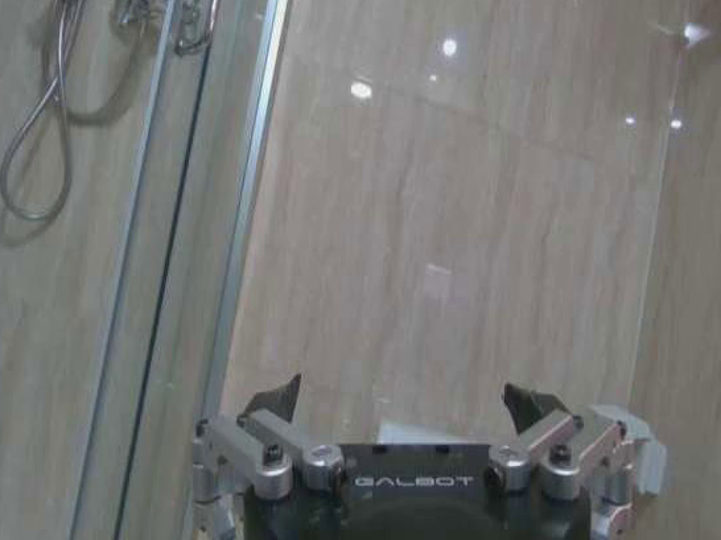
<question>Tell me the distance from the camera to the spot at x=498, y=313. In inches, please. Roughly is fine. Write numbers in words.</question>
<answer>forty-two inches</answer>
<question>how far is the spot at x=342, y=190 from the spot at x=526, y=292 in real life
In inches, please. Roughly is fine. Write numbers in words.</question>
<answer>twenty inches</answer>
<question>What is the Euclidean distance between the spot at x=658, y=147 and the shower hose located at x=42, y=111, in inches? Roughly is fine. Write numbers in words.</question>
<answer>sixty-one inches</answer>
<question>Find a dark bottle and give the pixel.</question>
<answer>not in this picture</answer>
